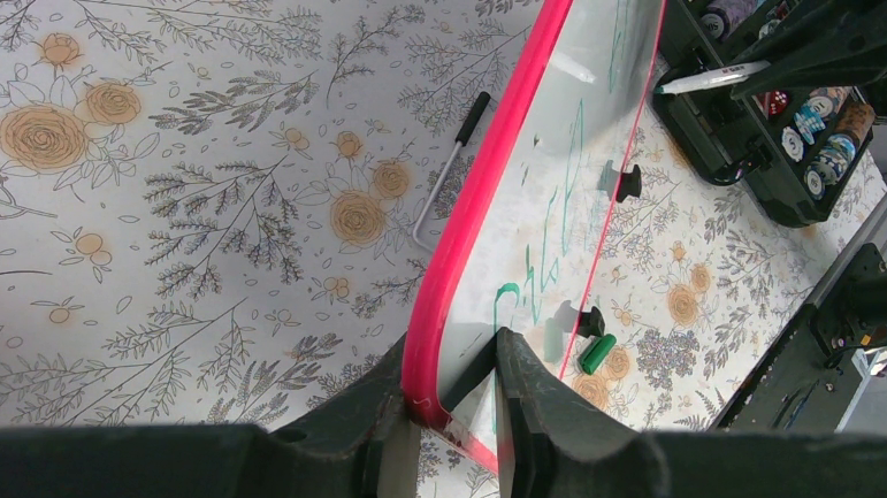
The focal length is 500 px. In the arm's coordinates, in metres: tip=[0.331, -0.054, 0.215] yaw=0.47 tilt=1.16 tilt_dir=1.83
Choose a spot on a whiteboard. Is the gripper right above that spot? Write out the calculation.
Whiteboard: at (495, 296)
Going straight down, the gripper lands at: (464, 343)
Offset right in the image ~ -0.002 m
Offset up in the image ~ 0.010 m
Image right, in the arm's axes = (cos(yaw), sin(yaw)) = (cos(0.47), sin(0.47)) = (0.892, 0.453)
Image up, in the arm's axes = (-sin(yaw), cos(yaw)) = (-0.453, 0.892)
Move = offset right * image right + offset up * image up = -0.002 * (0.892, 0.453) + 0.010 * (-0.453, 0.892) = (-0.006, 0.008) m
Goal = tip + move = (0.331, -0.054) + (-0.006, 0.008) = (0.325, -0.046) m
Distance to move = sqrt((-0.006)**2 + 0.008**2) = 0.010 m
Lined up (within 0.02 m)? 0.010 < 0.02, so yes
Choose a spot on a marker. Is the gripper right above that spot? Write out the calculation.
Marker: at (728, 75)
Going straight down, the gripper lands at: (464, 343)
Offset right in the image ~ 0.197 m
Offset up in the image ~ 0.180 m
Image right, in the arm's axes = (cos(yaw), sin(yaw)) = (cos(0.47), sin(0.47)) = (0.892, 0.453)
Image up, in the arm's axes = (-sin(yaw), cos(yaw)) = (-0.453, 0.892)
Move = offset right * image right + offset up * image up = 0.197 * (0.892, 0.453) + 0.180 * (-0.453, 0.892) = (0.094, 0.250) m
Goal = tip + move = (0.331, -0.054) + (0.094, 0.250) = (0.425, 0.196) m
Distance to move = sqrt(0.094**2 + 0.250**2) = 0.267 m
Lined up (within 0.02 m)? 0.267 >= 0.02, so no
